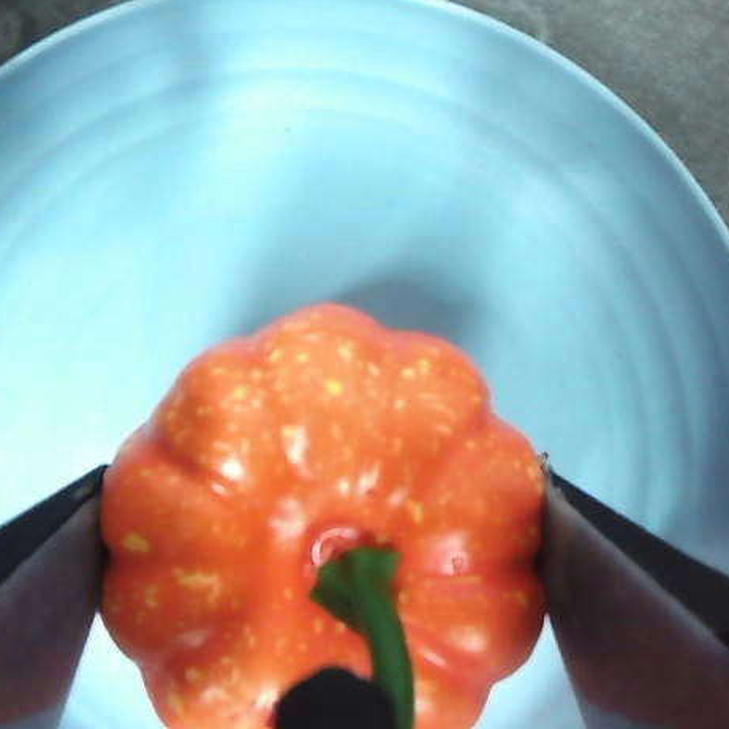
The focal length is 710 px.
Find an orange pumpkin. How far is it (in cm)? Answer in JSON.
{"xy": [326, 508], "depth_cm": 10.6}
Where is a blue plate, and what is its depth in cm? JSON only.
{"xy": [41, 207], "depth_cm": 16.3}
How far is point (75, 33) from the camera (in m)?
0.145
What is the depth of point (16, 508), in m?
0.170
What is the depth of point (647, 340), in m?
0.160
